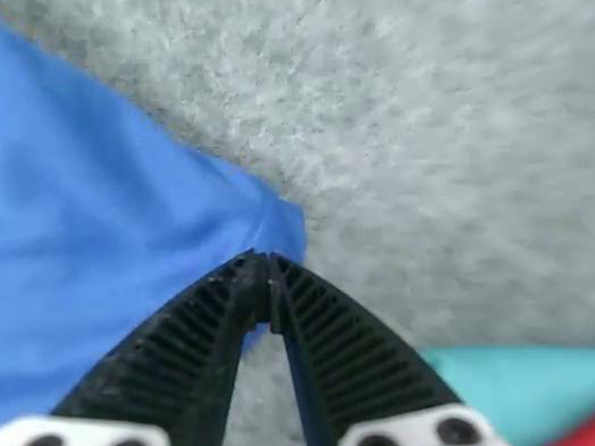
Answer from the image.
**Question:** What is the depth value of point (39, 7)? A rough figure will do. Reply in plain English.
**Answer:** Looks like 13 cm.

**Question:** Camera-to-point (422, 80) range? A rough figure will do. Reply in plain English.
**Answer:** About 14 cm from the camera.

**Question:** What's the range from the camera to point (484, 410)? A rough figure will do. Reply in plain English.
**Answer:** Roughly 15 cm from the viewpoint.

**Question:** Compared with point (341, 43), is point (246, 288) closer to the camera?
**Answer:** Yes.

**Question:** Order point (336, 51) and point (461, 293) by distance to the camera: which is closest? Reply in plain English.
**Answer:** It looks like point (336, 51) is nearer.

